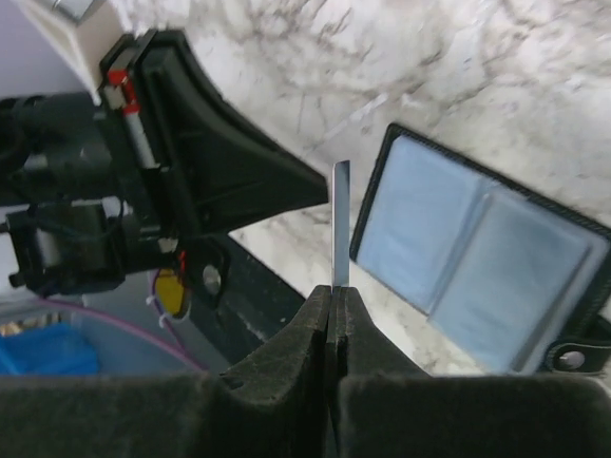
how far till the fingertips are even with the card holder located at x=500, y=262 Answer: Roughly 0.066 meters.
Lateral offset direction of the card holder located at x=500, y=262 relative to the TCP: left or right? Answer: Right.
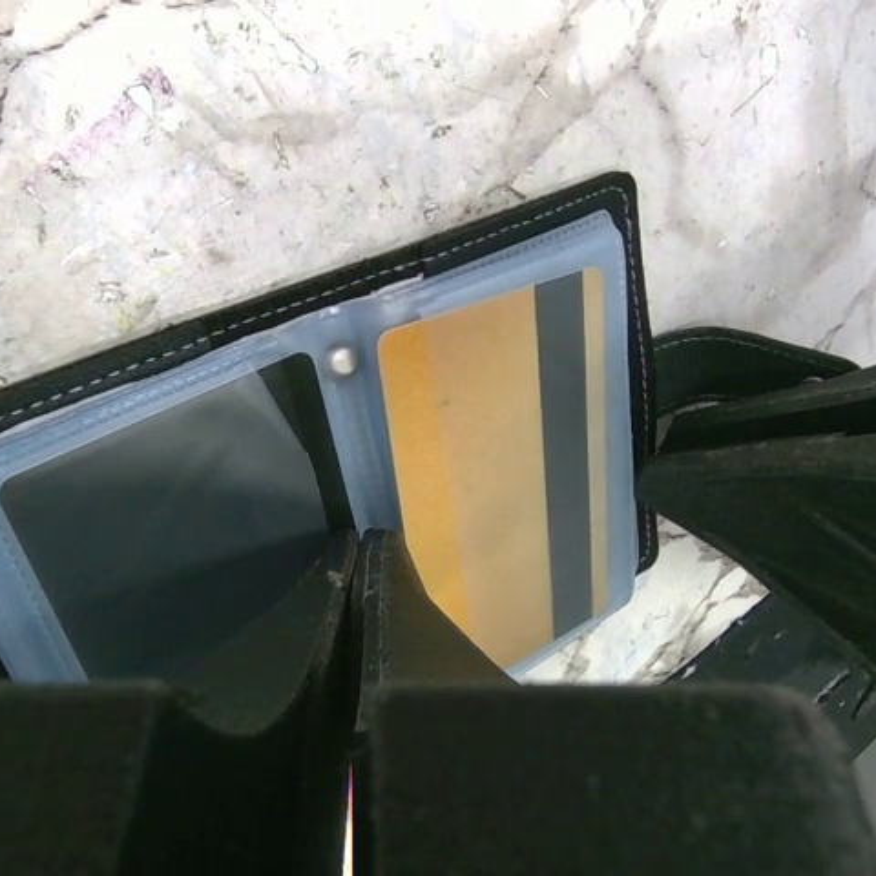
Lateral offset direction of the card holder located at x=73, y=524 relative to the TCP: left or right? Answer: Left.
